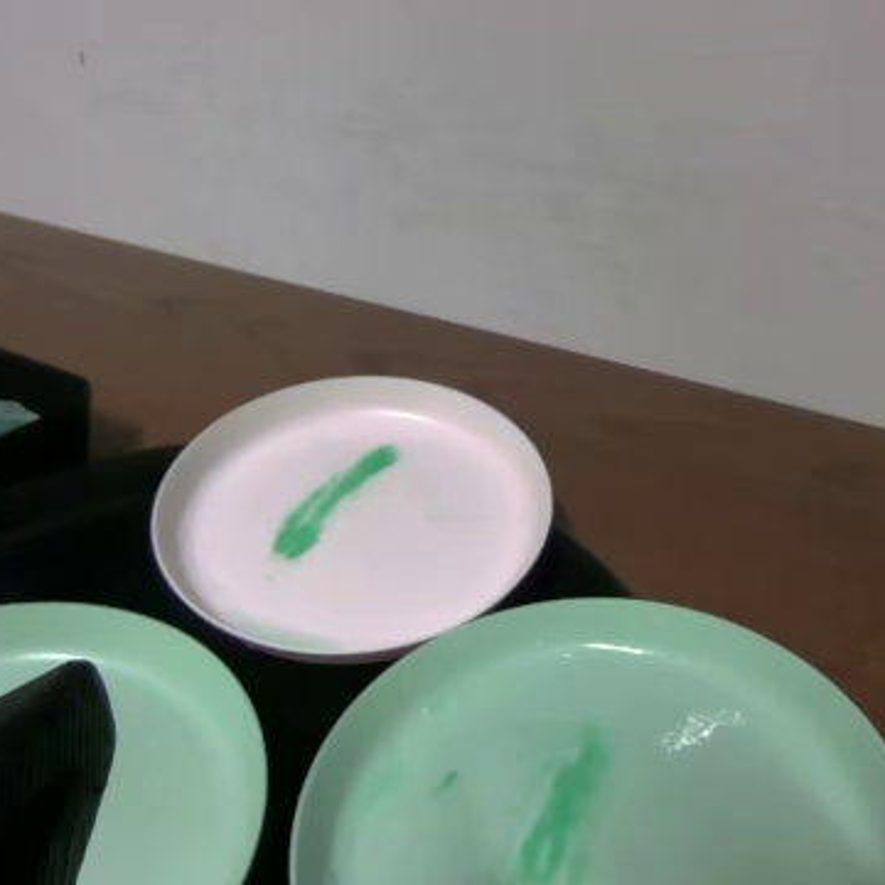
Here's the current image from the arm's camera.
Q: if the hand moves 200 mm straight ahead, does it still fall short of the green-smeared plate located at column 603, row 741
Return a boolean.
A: False
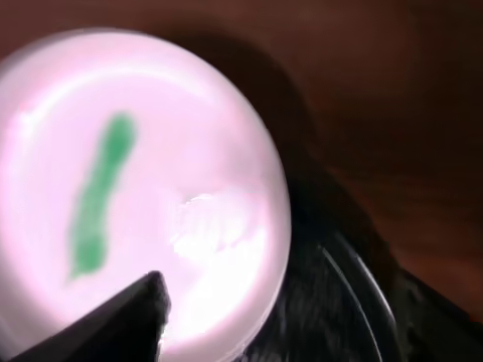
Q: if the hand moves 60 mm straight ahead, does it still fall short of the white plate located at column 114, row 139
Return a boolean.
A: True
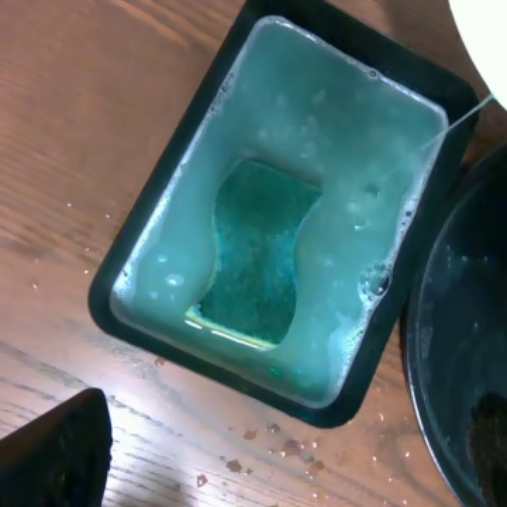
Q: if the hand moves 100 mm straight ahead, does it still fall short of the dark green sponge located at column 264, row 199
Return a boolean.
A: True
